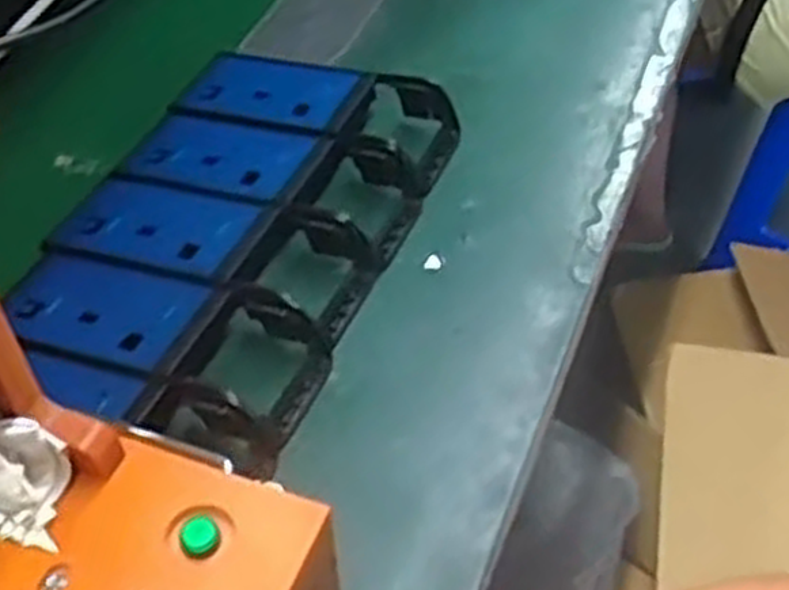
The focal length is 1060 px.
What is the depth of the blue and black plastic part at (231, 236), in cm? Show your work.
Endpoints: (69, 215), (376, 260)
True size ≈ 20.9 cm
Apparent size = sqrt((376 - 69)^2 + (260 - 215)^2) = 310 px
Depth = focal length * true size / apparent size = 1060 * 20.9 / 310 = 71.5 cm
